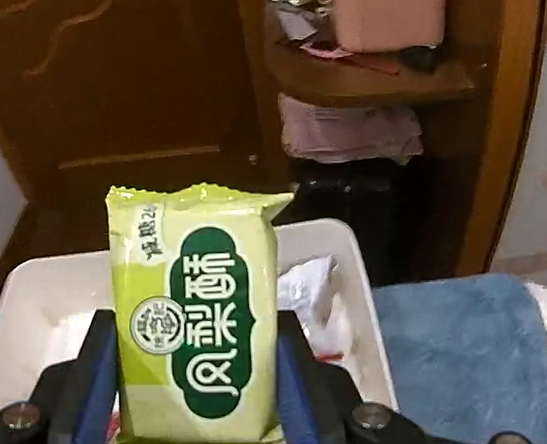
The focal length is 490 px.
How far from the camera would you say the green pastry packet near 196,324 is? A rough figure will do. 11 centimeters
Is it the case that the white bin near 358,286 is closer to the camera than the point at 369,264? yep
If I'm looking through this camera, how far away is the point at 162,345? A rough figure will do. 10 centimeters
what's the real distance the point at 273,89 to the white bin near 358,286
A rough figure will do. 98 centimeters
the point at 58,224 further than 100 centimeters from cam yep
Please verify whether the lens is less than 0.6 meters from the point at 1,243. nope
